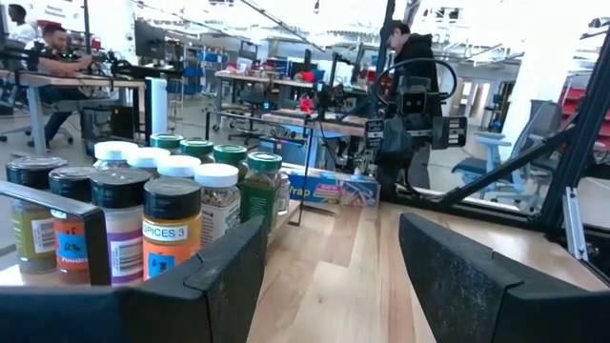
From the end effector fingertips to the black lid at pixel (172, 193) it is 17.0 cm.
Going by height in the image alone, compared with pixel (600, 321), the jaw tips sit higher.
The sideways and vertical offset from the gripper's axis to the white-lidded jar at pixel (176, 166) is 14.5 cm left and 4.5 cm down.
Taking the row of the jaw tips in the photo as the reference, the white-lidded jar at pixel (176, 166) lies above it.
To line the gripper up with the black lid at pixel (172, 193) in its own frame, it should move 11.4 cm left and 4.0 cm down.
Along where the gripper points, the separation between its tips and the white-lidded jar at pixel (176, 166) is 20.3 cm.
